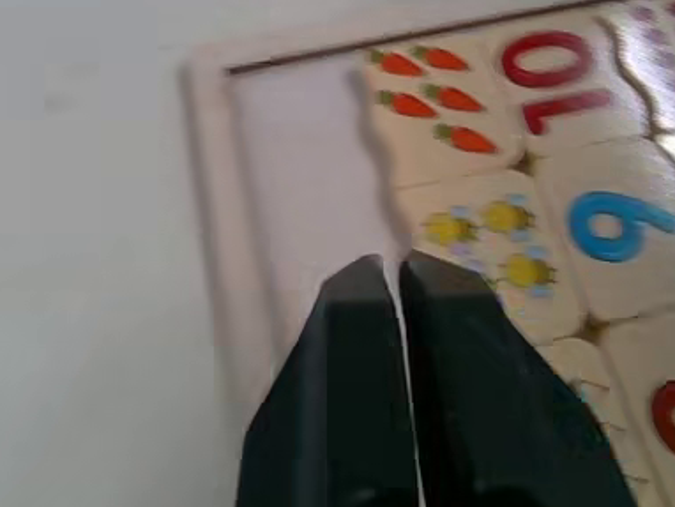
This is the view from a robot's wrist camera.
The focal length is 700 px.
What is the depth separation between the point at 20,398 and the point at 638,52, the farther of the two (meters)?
0.026 m
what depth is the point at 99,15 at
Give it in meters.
0.164 m
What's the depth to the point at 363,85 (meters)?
0.153 m
